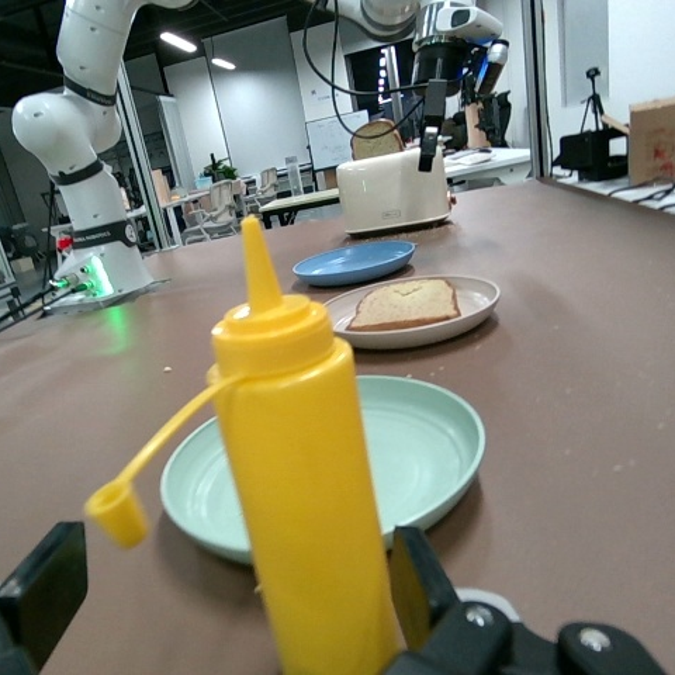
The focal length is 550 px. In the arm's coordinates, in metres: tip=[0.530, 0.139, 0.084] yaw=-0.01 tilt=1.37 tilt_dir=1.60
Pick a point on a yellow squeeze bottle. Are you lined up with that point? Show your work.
Yellow squeeze bottle: pixel (287, 411)
Going straight down, the gripper lands at: (244, 538)
Gap right in the image ≈ 0.021 m
Gap up in the image ≈ 0.004 m
Image right, in the arm's axes = (cos(yaw), sin(yaw)) = (cos(-0.01), sin(-0.01)) = (1.000, -0.010)
Image up, in the arm's axes = (-sin(yaw), cos(yaw)) = (0.010, 1.000)
Move = gap right × image right + gap up × image up = 0.021 × (1.000, -0.010) + 0.004 × (0.010, 1.000) = (0.021, 0.004) m
New position = tip + move = (0.530, 0.139) + (0.021, 0.004) = (0.551, 0.143) m
Distance to move = √(0.021² + 0.004²) = 0.021 m
Lined up (within 0.02 m)? 0.021 ≥ 0.02, so no
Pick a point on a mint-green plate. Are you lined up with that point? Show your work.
Mint-green plate: pixel (422, 429)
Going straight down, the gripper lands at: (244, 538)
Gap right in the image ≈ 0.093 m
Gap up in the image ≈ 0.188 m
Image right, in the arm's axes = (cos(yaw), sin(yaw)) = (cos(-0.01), sin(-0.01)) = (1.000, -0.010)
Image up, in the arm's axes = (-sin(yaw), cos(yaw)) = (0.010, 1.000)
Move = gap right × image right + gap up × image up = 0.093 × (1.000, -0.010) + 0.188 × (0.010, 1.000) = (0.095, 0.187) m
New position = tip + move = (0.530, 0.139) + (0.095, 0.187) = (0.625, 0.326) m
Distance to move = √(0.095² + 0.187²) = 0.210 m
Lined up (within 0.02 m)? 0.210 ≥ 0.02, so no
